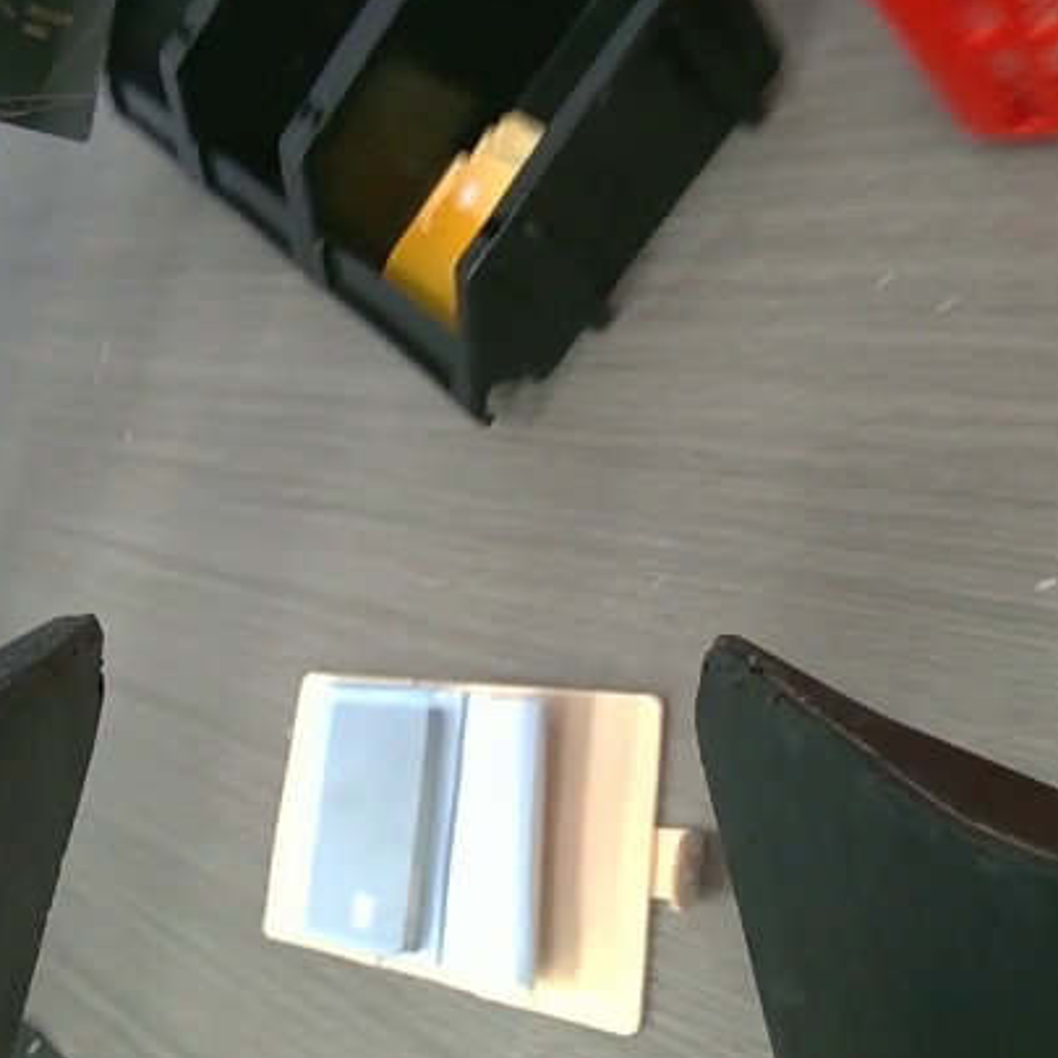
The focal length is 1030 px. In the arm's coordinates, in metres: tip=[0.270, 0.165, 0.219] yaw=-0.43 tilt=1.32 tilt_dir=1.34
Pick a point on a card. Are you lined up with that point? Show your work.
Card: at (9, 35)
Where the gripper would land if lowered vertically: (812, 798)
Gap right in the image ≈ -0.182 m
Gap up in the image ≈ 0.250 m
Image right, in the arm's axes = (cos(yaw), sin(yaw)) = (cos(-0.43), sin(-0.43)) = (0.909, -0.417)
Image up, in the arm's axes = (-sin(yaw), cos(yaw)) = (0.417, 0.909)
Move = gap right × image right + gap up × image up = -0.182 × (0.909, -0.417) + 0.250 × (0.417, 0.909) = (-0.061, 0.303) m
New position = tip + move = (0.270, 0.165) + (-0.061, 0.303) = (0.209, 0.468) m
Distance to move = √((-0.061)² + 0.303²) = 0.309 m
Lined up (within 0.02 m)? 0.309 ≥ 0.02, so no
